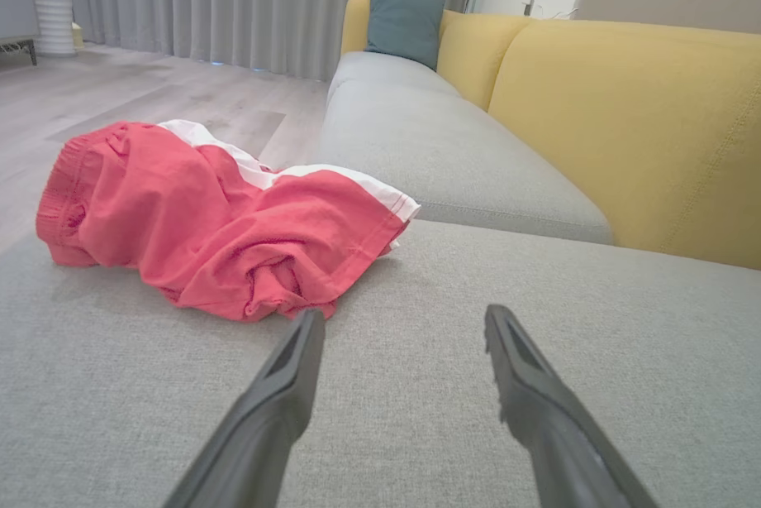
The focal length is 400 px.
measured depth of the garment - 29.5cm
the garment real-world length - 23.1cm
